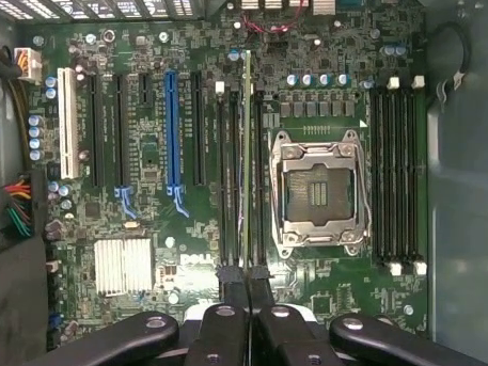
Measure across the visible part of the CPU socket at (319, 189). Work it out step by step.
Real size ≈ 8.3 cm
Edge pixels: (318, 143), (321, 245)
Apparent size = √((321 − 318)² + (245 − 143)²) = 102 px
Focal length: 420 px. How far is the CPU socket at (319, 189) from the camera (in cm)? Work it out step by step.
Distance from the camera = focal length × real size ÷ apparent size = 420 × 8.3 ÷ 102 = 34.2 cm
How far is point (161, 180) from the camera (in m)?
0.341
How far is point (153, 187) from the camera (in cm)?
34.0
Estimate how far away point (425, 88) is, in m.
0.344
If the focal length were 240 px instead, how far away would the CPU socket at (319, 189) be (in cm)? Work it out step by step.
Distance from the camera = focal length × real size ÷ apparent size = 240 × 8.3 ÷ 102 = 19.5 cm
